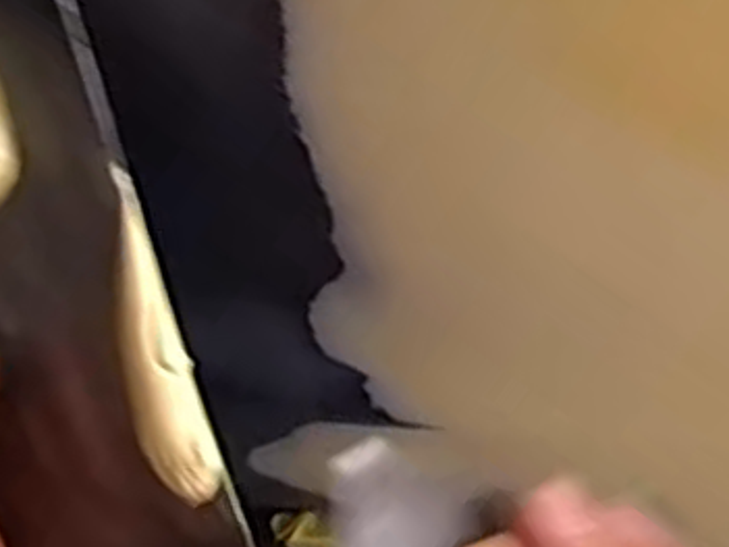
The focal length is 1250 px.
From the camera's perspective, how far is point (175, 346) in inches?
8.91

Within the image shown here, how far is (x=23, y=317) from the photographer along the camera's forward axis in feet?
0.815

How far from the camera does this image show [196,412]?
0.231 metres

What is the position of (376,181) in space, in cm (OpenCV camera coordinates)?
(0.3, -2.4, 33.0)

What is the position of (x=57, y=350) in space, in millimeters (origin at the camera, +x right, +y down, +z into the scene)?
(-62, 16, 249)

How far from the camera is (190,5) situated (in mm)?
297

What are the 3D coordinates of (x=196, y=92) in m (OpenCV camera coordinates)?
(-0.042, -0.045, 0.314)

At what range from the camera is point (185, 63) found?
12.08 inches

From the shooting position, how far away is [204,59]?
30.9cm

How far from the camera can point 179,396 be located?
0.750ft

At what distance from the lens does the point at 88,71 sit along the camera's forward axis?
0.210 m

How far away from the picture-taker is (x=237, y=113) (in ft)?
1.066
